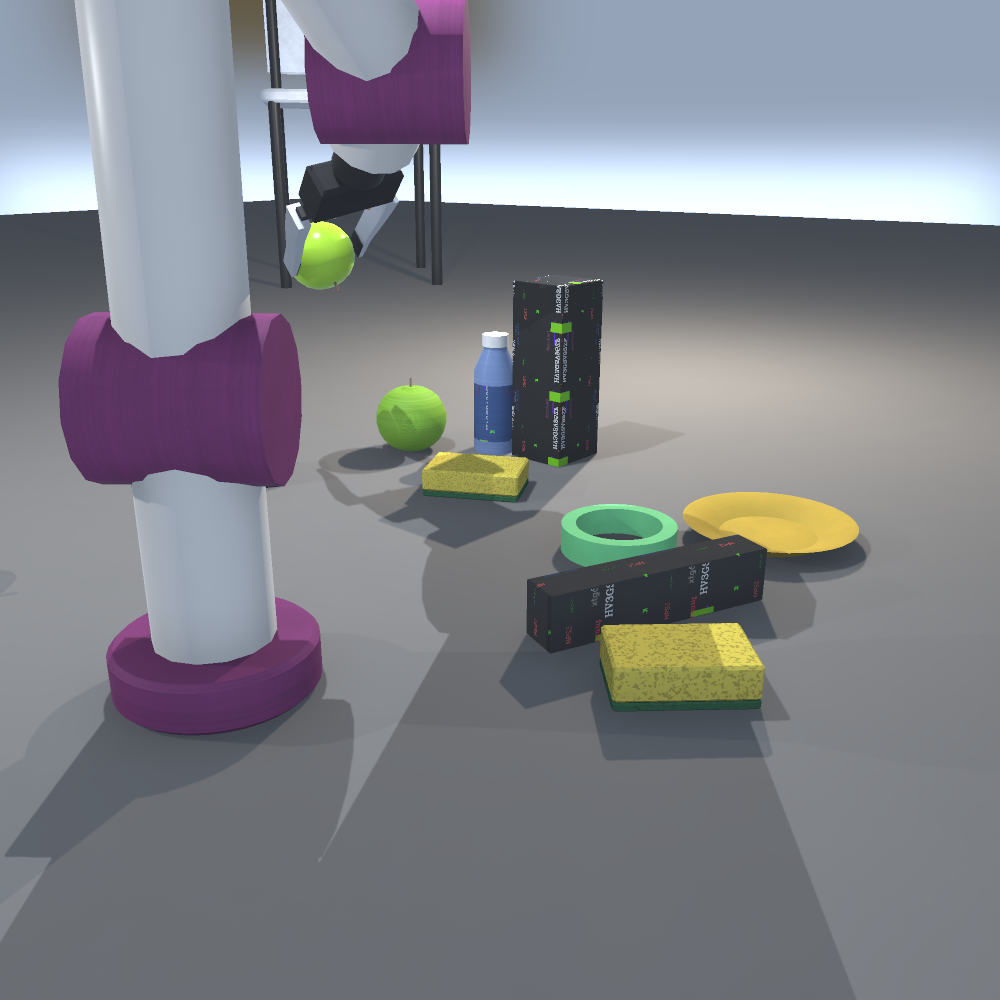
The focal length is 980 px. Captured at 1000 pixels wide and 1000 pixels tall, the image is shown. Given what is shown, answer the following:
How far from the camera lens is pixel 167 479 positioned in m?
0.564

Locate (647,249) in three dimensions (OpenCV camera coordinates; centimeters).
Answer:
(51.2, -86.9, 340.8)

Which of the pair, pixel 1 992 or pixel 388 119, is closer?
pixel 1 992

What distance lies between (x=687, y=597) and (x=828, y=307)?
164.7 cm

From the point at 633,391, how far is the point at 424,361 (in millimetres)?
380

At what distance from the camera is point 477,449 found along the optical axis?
3.750 ft

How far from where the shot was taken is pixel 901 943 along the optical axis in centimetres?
44.0

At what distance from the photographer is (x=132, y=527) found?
0.914 metres

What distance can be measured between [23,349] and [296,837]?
4.816 ft

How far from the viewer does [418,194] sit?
2798mm

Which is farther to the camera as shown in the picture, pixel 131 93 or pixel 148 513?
pixel 148 513

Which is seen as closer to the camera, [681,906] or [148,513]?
[681,906]

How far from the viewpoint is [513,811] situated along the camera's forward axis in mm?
526

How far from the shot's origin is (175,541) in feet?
1.891

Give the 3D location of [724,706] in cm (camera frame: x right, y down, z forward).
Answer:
(14.2, 13.0, 62.0)

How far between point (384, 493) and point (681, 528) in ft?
0.995

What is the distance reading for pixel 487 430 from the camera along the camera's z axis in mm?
1125
